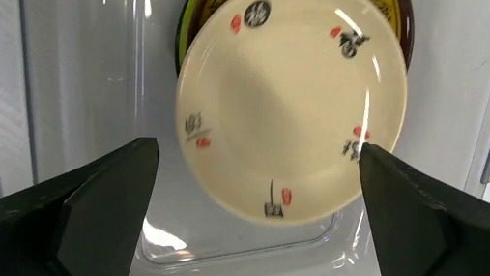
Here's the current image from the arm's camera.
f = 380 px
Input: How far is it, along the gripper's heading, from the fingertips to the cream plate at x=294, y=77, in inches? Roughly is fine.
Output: 3 in
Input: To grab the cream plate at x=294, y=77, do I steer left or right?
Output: right
